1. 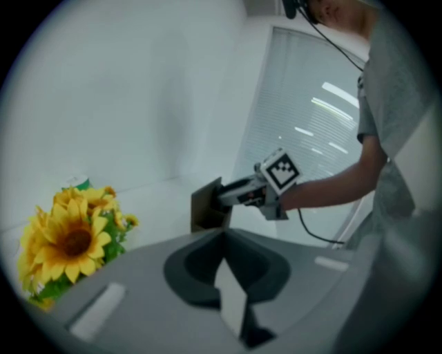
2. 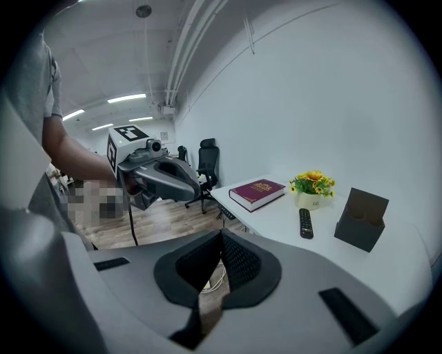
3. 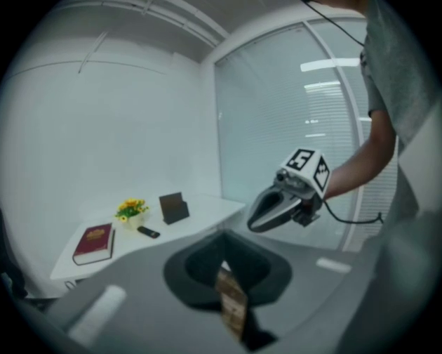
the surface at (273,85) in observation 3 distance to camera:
24 inches
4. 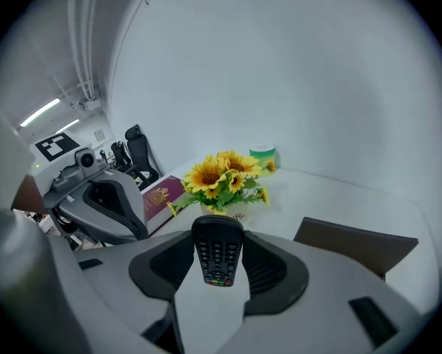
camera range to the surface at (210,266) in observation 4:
4 inches
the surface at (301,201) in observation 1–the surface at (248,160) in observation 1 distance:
22 inches
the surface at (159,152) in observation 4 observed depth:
45 inches
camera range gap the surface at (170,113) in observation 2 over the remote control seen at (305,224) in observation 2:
155 inches
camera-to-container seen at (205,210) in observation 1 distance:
9 inches
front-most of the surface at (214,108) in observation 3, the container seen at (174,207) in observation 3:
The container seen at (174,207) in observation 3
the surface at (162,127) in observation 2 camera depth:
182 inches
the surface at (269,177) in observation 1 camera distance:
7 inches
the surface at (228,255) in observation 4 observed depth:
4 inches
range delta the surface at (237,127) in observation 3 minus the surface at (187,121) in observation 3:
-8 inches
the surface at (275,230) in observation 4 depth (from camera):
9 inches
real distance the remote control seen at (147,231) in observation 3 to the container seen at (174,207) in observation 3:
8 inches
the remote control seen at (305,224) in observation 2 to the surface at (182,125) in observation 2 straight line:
169 inches
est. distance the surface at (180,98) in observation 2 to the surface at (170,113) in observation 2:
51 inches
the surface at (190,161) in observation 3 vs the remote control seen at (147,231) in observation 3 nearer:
The remote control seen at (147,231) in observation 3
